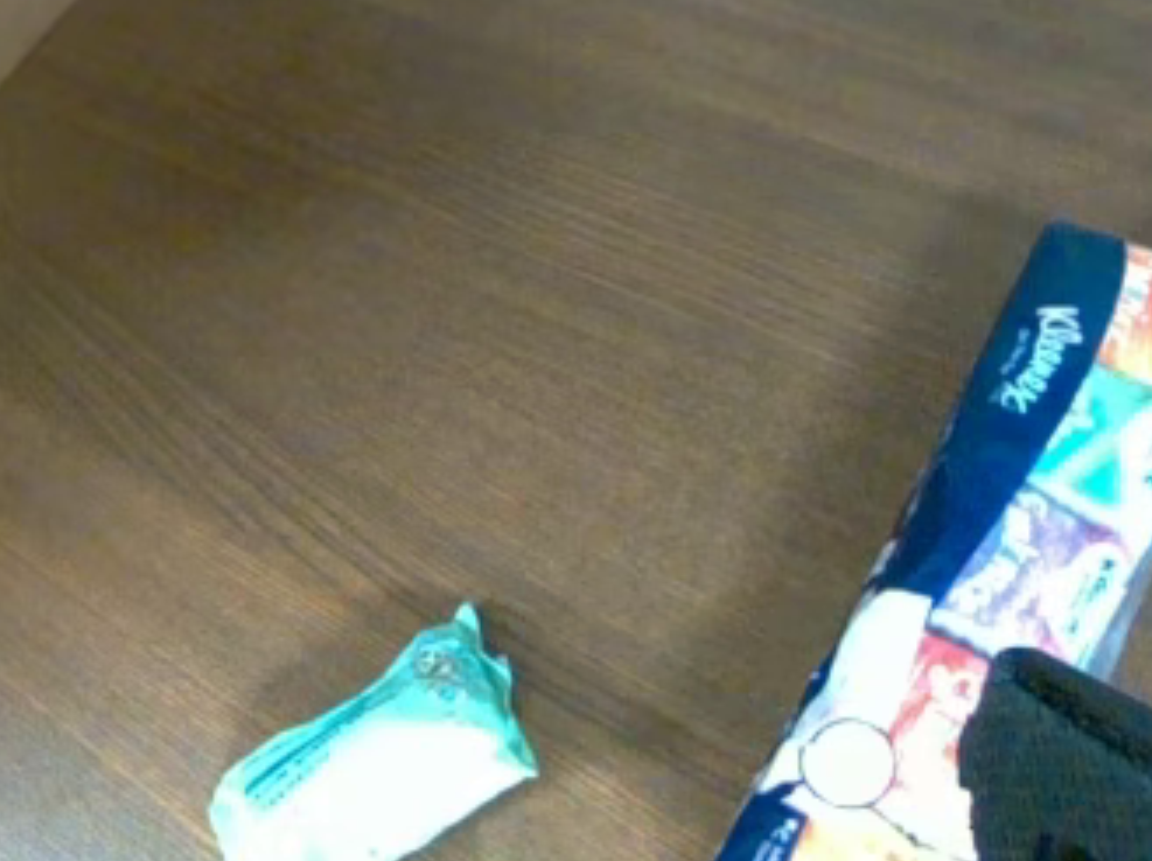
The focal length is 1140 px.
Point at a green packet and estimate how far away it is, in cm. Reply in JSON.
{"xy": [362, 782], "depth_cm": 37.2}
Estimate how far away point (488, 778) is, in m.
0.375
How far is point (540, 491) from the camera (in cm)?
45.3
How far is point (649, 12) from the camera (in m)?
0.568
